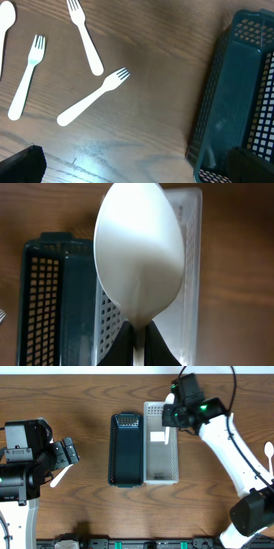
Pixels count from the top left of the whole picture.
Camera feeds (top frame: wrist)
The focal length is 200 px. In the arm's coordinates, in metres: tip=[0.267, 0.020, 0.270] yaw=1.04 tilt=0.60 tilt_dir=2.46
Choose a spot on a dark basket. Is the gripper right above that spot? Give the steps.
Dark basket: at (248, 99)
Spot straight below the gripper: (118, 125)
Error right in the image ~ 0.263 m
Error up in the image ~ 0.055 m
Image right, in the arm's axes = (cos(yaw), sin(yaw)) = (cos(1.04), sin(1.04)) = (0.506, 0.862)
Image up, in the arm's axes = (-sin(yaw), cos(yaw)) = (-0.862, 0.506)
Move = error right * image right + error up * image up = 0.263 * (0.506, 0.862) + 0.055 * (-0.862, 0.506) = (0.086, 0.255) m
Goal = tip + move = (0.267, 0.020) + (0.086, 0.255) = (0.353, 0.275) m
Length of the move = sqrt(0.086**2 + 0.255**2) = 0.269 m
Lined up (within 0.02 m)? 0.269 >= 0.02, so no
